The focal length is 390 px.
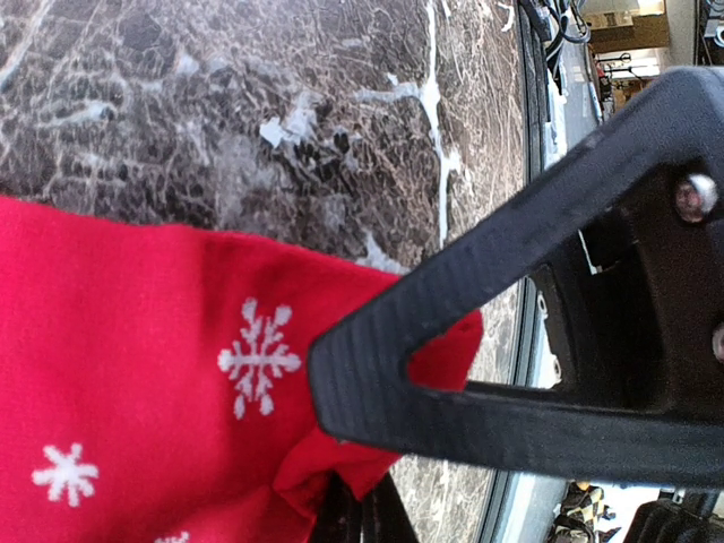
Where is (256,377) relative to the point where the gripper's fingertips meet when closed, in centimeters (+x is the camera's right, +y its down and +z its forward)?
(-2.1, -3.3, -1.9)

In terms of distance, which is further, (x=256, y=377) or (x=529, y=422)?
(x=256, y=377)

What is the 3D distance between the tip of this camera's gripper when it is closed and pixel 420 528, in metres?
0.080

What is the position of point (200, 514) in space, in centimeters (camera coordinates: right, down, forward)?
(-3.1, 4.9, 6.5)

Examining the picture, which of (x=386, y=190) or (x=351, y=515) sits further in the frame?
(x=386, y=190)

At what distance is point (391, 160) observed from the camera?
115 mm

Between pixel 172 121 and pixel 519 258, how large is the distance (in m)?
0.064

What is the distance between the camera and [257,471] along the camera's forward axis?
7.4cm

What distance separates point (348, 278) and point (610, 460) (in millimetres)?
63

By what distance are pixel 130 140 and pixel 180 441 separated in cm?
5.4

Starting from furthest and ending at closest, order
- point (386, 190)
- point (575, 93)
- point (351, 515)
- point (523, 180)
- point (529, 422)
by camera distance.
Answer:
point (575, 93) → point (523, 180) → point (386, 190) → point (351, 515) → point (529, 422)

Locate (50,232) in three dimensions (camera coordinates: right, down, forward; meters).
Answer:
(-0.044, -0.006, 0.044)

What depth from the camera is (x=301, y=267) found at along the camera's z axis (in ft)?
0.260

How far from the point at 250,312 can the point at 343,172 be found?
46 millimetres

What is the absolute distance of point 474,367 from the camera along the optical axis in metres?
0.168

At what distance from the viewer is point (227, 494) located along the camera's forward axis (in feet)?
0.227

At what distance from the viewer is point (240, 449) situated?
0.071 m

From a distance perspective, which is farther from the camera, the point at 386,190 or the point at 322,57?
the point at 386,190

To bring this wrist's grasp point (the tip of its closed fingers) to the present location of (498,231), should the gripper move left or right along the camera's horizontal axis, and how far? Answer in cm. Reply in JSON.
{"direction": "right", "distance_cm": 1.7}

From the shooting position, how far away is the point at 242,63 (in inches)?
2.91

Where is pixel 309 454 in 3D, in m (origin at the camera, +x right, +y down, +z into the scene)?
(-0.009, 0.038, 0.076)

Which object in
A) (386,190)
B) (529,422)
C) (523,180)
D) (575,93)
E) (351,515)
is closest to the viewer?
(529,422)

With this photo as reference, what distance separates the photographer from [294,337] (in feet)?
0.262

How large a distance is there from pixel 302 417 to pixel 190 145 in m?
0.061

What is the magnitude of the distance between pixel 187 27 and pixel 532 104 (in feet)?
0.828

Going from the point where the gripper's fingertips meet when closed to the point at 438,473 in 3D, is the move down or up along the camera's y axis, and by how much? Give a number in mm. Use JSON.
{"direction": "down", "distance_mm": 32}

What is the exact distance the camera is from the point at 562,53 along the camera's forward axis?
36.4 cm
